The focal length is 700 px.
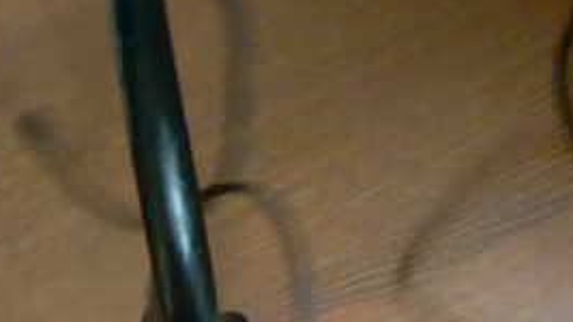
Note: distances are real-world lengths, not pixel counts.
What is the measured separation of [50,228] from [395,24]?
0.27 m

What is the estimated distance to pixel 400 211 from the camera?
45.9cm

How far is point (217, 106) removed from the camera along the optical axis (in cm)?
46.9

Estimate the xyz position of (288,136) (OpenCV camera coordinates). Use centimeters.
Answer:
(0.0, -1.7, 46.5)

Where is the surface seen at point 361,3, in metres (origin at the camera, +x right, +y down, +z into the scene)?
(0.050, -0.108, 0.474)

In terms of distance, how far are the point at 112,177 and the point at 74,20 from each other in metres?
0.12

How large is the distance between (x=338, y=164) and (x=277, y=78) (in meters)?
0.07

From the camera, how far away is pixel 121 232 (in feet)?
1.51

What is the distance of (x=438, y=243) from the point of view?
0.46 m

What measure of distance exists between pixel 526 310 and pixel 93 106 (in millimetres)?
305

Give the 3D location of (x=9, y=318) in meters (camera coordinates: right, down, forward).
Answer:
(-0.184, 0.105, 0.455)

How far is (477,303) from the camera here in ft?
1.48

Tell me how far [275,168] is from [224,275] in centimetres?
7.7

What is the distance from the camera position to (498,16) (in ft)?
1.55

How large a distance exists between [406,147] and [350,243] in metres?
0.07

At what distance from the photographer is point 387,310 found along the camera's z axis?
0.45 metres

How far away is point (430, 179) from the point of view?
1.512 feet

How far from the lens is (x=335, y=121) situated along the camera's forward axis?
0.47 metres
